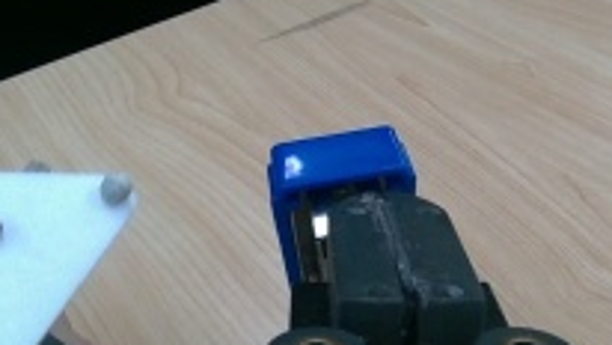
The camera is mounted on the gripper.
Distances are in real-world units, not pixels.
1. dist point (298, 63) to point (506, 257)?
18.8 centimetres
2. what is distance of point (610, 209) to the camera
28.0 centimetres
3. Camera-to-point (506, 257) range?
26.4 centimetres
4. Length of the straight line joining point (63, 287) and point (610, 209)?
24.9 centimetres
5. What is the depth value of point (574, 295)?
24.5 centimetres
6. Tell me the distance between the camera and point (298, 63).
39.7 centimetres
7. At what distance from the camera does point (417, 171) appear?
31.1 centimetres
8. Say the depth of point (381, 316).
7.5 centimetres
